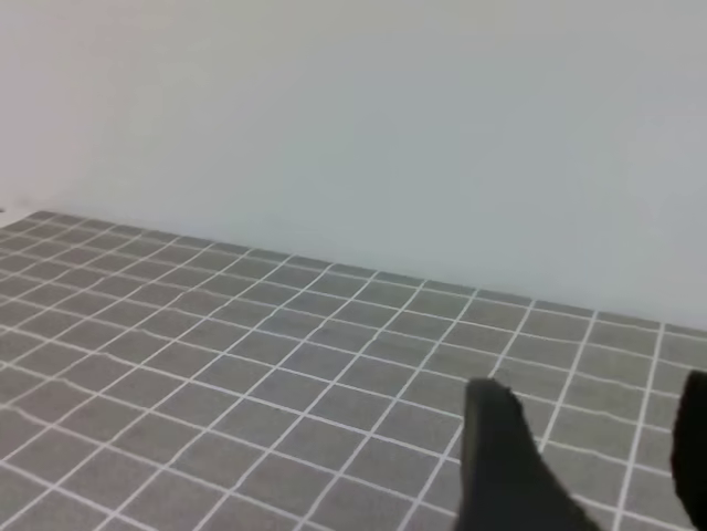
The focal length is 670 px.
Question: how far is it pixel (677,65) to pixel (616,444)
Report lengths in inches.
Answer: 9.8 in.

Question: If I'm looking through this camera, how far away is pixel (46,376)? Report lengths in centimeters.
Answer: 47.9 cm.

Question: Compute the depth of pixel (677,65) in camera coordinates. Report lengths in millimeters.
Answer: 445 mm.

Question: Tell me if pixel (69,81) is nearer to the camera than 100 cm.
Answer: Yep.

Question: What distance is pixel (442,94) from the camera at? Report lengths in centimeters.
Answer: 52.6 cm.

